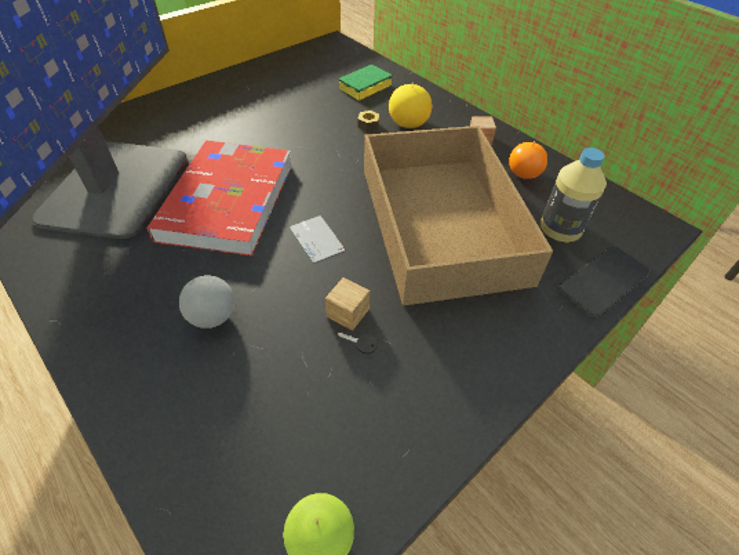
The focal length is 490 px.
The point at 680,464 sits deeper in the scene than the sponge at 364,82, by 10 inches.
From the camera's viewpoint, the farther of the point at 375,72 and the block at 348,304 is the point at 375,72.
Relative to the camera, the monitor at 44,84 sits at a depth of 25 inches.
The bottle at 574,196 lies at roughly 27 inches from the camera.
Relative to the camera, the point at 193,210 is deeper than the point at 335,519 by 12 inches.
